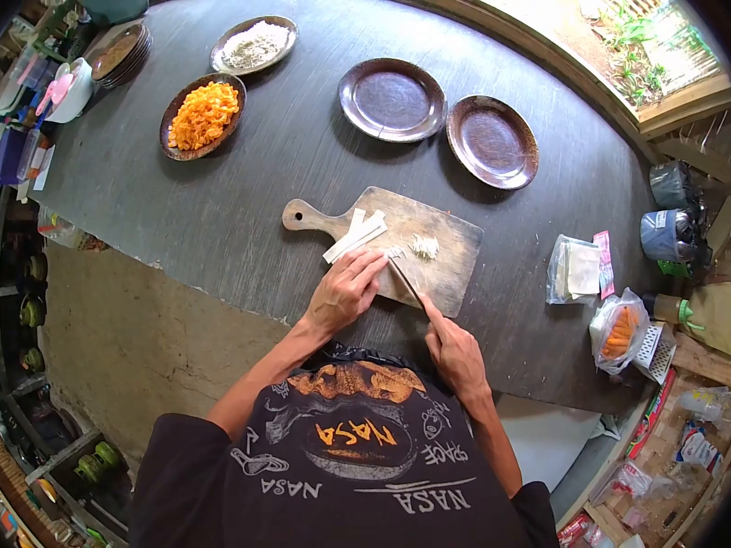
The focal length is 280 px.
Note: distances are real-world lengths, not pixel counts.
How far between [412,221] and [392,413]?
0.289 m

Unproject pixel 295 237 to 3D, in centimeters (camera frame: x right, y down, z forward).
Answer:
(-11.3, -6.0, 44.3)

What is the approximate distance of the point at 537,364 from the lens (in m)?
0.488

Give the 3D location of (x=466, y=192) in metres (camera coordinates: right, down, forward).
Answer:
(0.178, -0.144, 0.457)

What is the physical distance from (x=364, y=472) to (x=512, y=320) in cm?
41.3

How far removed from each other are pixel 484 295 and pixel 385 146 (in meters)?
0.311

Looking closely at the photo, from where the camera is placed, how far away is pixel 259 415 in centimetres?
26.0

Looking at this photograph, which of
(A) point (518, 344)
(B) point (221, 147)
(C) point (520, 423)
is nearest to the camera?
(B) point (221, 147)

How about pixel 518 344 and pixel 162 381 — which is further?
pixel 162 381

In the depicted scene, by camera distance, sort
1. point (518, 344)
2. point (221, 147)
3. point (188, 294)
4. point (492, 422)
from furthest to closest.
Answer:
point (188, 294), point (518, 344), point (221, 147), point (492, 422)

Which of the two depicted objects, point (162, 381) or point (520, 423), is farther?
point (162, 381)

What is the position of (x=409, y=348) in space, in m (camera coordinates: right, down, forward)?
(0.075, 0.125, 0.458)

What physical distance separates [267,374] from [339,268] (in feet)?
0.617

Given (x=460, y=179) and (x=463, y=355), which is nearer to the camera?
(x=463, y=355)

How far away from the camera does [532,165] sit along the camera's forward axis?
0.441m

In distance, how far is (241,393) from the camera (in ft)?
1.143

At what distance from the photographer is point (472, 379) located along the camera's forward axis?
0.372m

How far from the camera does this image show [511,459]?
34.1 cm

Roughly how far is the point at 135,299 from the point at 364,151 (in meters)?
1.835

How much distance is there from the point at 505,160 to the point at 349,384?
46.8cm

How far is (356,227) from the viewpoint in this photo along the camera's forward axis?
0.431 m

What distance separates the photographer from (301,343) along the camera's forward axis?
39.2cm

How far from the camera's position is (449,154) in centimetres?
45.1
